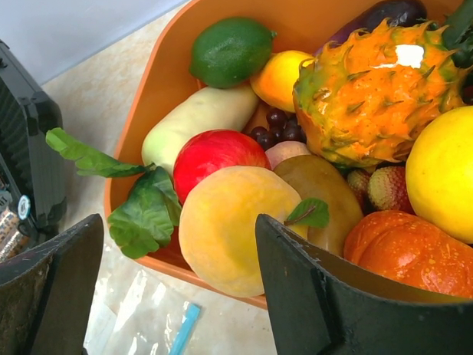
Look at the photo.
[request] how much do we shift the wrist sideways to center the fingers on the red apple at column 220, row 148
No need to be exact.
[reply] Seen from the wrist camera, the red apple at column 220, row 148 is offset from the fingertips by 0.03 m to the right.
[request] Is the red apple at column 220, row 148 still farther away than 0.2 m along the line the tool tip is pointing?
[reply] No.
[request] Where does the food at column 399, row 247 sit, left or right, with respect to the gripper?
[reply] Compared with the jaws, the food at column 399, row 247 is off to the right.
